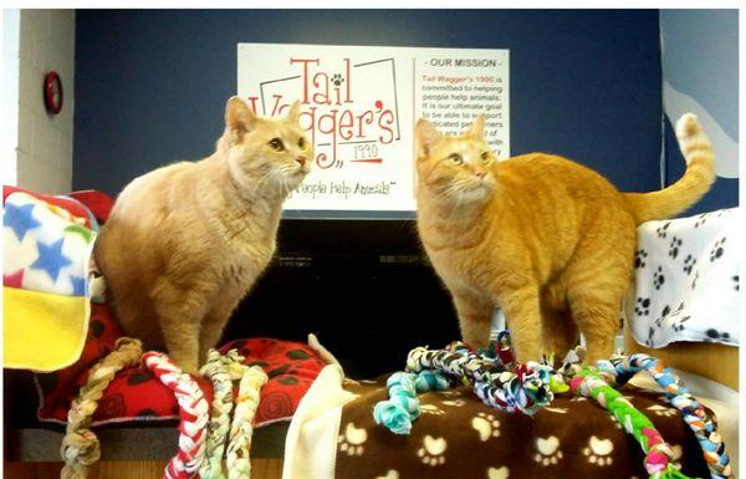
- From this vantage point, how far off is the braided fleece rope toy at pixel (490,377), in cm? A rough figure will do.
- Approx. 123 cm.
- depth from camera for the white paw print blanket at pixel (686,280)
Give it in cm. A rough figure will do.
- Approx. 141 cm.
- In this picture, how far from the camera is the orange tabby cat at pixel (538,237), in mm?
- Approx. 1592 mm.
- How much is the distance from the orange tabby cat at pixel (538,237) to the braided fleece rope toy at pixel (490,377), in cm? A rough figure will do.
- Approx. 43 cm.
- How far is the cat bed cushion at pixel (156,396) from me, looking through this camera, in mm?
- Approx. 1213 mm.
